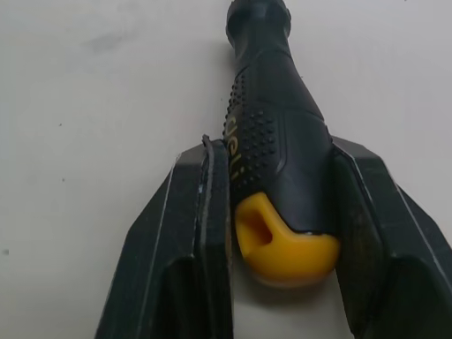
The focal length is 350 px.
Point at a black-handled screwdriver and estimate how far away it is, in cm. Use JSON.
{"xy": [276, 136], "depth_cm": 8.0}
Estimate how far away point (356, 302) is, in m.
0.067
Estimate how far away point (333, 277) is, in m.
0.087
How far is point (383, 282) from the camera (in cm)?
5.9
